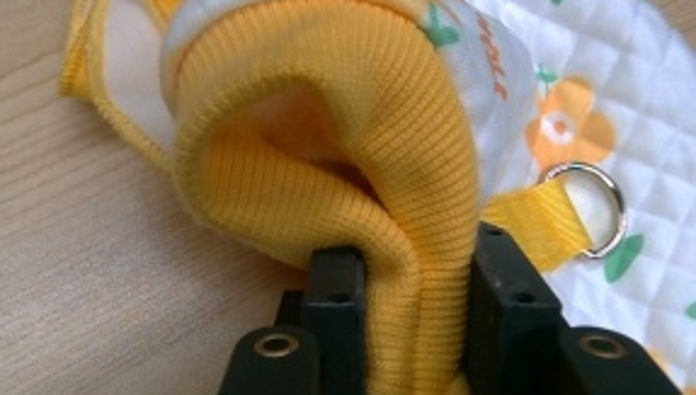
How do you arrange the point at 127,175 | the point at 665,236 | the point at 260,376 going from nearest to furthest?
1. the point at 260,376
2. the point at 665,236
3. the point at 127,175

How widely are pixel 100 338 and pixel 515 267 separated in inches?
3.41

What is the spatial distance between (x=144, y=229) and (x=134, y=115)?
37 mm

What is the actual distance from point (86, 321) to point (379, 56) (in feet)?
0.281

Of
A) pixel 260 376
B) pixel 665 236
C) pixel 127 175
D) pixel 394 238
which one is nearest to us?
pixel 260 376

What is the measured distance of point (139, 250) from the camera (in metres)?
0.121

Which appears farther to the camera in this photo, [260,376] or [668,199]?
[668,199]

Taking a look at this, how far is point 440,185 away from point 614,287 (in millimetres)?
49

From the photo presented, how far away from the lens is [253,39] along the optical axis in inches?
2.80

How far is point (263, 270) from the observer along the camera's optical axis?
0.397 ft

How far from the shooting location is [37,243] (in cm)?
11.7

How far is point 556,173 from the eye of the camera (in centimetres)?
11.1

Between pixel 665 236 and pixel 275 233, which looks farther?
pixel 665 236

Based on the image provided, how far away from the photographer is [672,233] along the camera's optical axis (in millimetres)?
105

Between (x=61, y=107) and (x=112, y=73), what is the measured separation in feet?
0.151

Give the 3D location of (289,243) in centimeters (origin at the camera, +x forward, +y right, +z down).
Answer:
(8.7, -1.0, 0.8)

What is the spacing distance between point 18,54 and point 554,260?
0.451 feet

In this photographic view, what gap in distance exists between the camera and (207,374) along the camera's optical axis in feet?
0.367

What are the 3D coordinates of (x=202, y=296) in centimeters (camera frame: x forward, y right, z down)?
(11.9, -3.3, 2.3)

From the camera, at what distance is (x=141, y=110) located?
9.5cm

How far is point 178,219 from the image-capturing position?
0.126 metres

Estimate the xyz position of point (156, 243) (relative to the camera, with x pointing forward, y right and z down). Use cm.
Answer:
(12.2, -4.4, 1.1)
